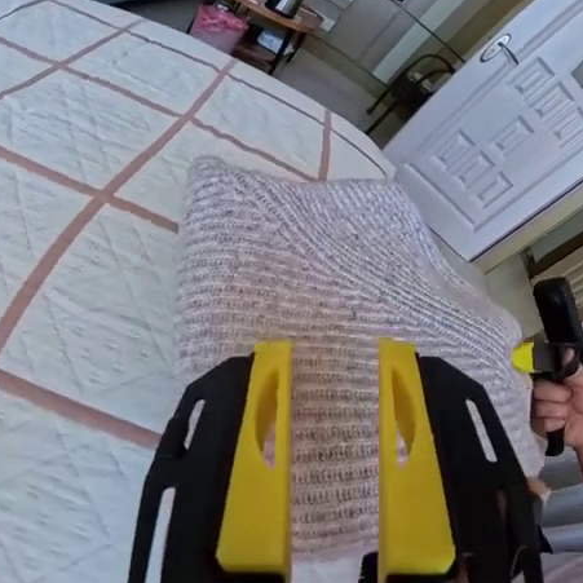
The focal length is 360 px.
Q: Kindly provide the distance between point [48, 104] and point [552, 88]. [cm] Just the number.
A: 220.9
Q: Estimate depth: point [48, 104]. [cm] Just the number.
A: 35.0
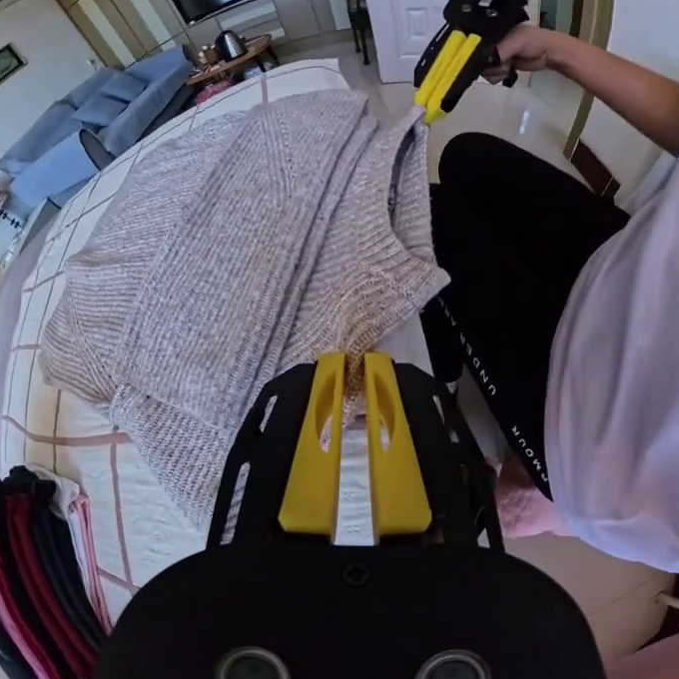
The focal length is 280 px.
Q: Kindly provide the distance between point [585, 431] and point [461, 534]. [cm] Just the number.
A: 23.1
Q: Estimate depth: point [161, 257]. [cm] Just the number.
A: 28.0
